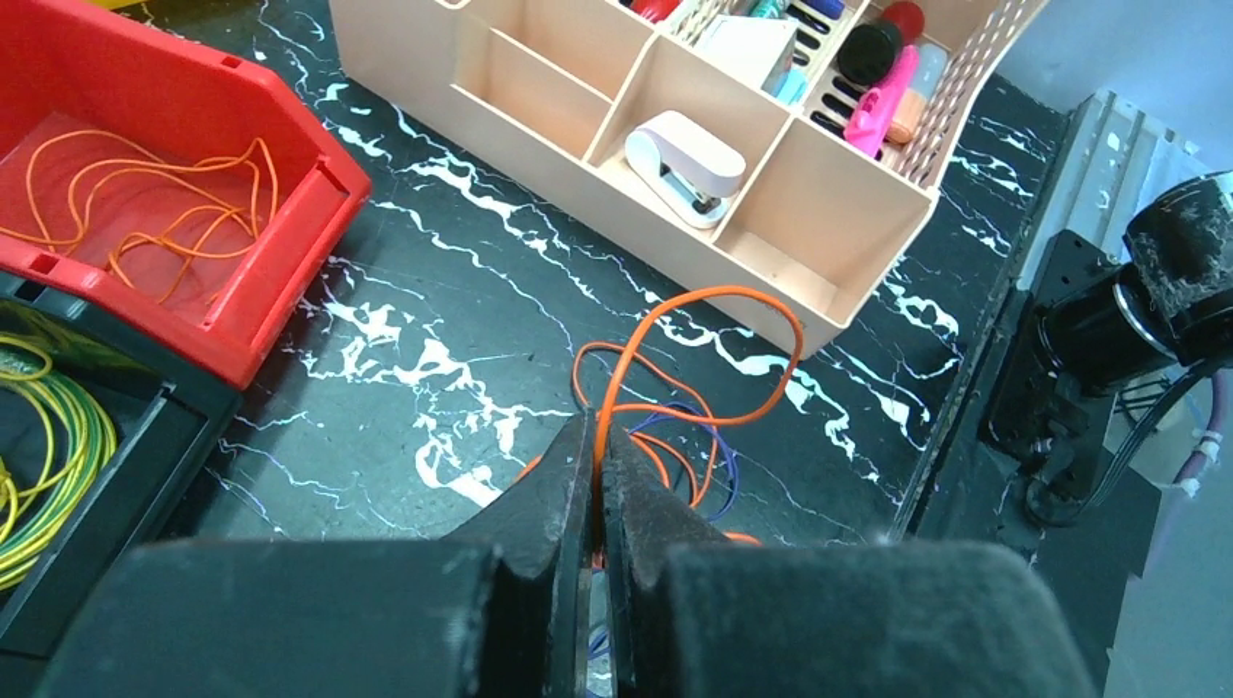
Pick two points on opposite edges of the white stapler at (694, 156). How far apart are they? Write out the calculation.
Physical size ≈ 4.3 cm
Edge pixels: (658, 194), (715, 136)
Apparent size = sqrt((715 - 658)^2 + (194 - 136)^2) = 81 px
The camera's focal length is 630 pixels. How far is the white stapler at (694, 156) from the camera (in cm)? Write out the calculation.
Depth = focal length * physical size / apparent size = 630 * 4.3 / 81 = 33.4 cm
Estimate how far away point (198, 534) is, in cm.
25.8
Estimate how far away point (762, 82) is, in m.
0.366
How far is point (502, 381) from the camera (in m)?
0.315
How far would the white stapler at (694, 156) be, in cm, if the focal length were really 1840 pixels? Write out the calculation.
Depth = focal length * physical size / apparent size = 1840 * 4.3 / 81 = 97.7 cm
